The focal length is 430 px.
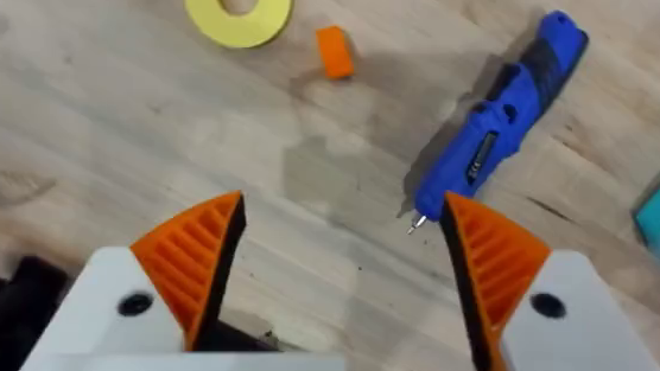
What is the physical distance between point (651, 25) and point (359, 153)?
0.951 ft

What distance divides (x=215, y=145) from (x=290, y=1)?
5.79 inches

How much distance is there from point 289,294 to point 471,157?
0.23 meters

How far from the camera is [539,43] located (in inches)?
14.58

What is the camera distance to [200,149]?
41.5 centimetres

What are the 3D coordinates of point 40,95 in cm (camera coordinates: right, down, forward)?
(-26.6, -8.3, 40.0)

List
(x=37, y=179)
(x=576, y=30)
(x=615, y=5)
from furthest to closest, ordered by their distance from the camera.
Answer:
(x=37, y=179) > (x=615, y=5) > (x=576, y=30)

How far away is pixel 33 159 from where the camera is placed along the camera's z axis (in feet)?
1.36

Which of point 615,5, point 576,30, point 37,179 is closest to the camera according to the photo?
point 576,30

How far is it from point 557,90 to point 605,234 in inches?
6.80

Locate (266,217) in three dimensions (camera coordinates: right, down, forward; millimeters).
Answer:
(-63, 32, 433)

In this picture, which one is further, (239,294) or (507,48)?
(239,294)

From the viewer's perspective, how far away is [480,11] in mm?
390

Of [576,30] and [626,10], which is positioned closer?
[576,30]

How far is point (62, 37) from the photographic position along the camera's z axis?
388 mm

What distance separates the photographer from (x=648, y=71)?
1.332 feet

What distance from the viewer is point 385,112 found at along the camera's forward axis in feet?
1.34

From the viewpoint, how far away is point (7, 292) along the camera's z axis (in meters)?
0.41

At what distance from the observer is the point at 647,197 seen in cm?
43.6

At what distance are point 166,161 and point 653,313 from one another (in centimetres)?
53.5

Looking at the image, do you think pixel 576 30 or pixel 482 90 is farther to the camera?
pixel 482 90

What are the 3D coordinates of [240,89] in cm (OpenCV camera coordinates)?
(-8.3, -8.9, 40.2)

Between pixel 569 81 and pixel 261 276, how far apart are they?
355mm
